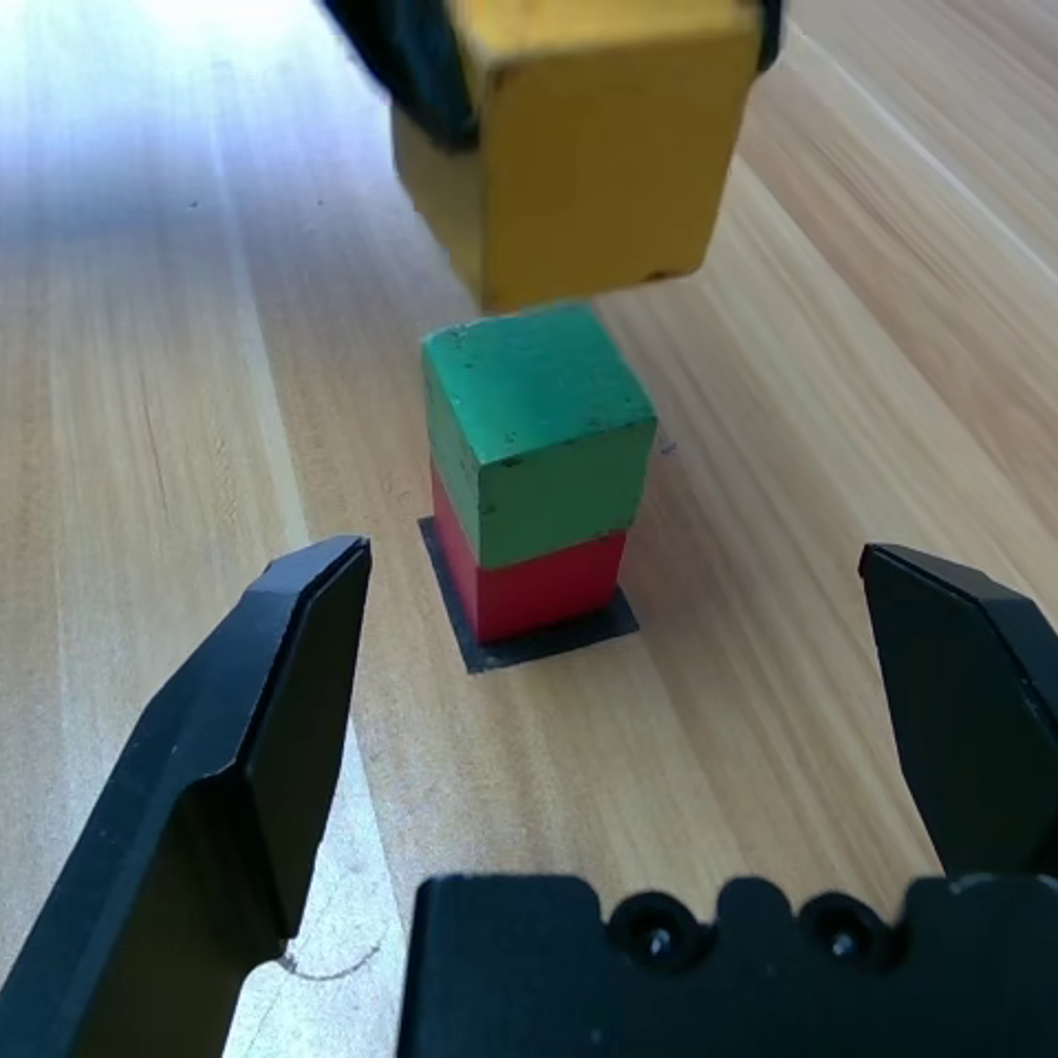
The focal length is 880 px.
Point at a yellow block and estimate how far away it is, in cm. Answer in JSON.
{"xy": [611, 100], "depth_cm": 10.8}
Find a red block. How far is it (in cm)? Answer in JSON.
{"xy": [547, 589], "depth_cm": 22.4}
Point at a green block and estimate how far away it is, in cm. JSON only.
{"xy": [543, 419], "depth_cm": 17.8}
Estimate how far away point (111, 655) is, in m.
0.227
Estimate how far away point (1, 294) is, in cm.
30.7
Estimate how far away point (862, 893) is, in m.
0.202
